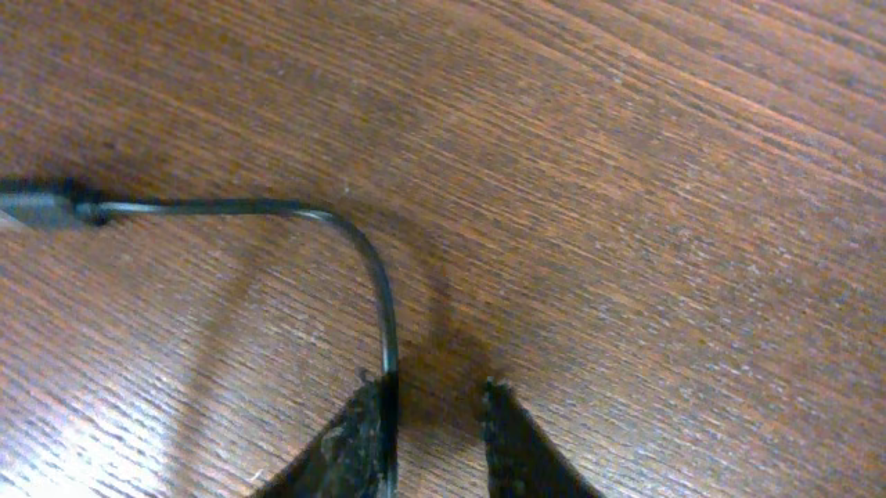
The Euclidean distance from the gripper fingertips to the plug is 97 mm.
